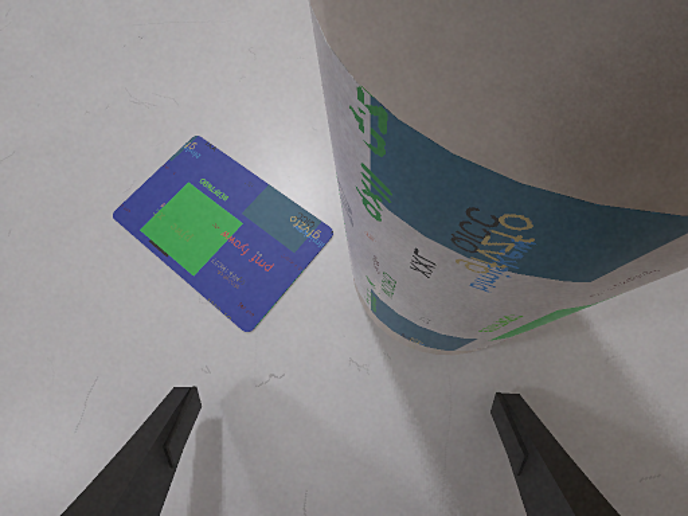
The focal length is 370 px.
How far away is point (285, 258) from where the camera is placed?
149 mm

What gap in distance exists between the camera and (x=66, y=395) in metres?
0.137

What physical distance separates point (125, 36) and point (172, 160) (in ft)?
0.306

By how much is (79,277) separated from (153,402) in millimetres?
64

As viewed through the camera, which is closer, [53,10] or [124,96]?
[124,96]

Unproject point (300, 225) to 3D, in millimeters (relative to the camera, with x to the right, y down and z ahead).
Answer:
(-18, -14, 154)

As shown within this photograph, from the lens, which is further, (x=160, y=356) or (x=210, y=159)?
(x=210, y=159)

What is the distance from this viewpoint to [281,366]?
135 millimetres

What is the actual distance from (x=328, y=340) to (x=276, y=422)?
0.110 feet

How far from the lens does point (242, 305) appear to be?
0.470 ft

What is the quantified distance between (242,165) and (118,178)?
5.9 centimetres

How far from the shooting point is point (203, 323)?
143 millimetres

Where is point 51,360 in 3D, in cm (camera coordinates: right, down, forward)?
(-11.4, 4.0, 14.2)

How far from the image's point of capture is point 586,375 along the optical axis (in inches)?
4.99

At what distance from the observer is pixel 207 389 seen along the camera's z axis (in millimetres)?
134

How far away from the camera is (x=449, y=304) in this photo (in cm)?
6.8

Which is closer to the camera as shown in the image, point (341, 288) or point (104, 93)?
point (341, 288)
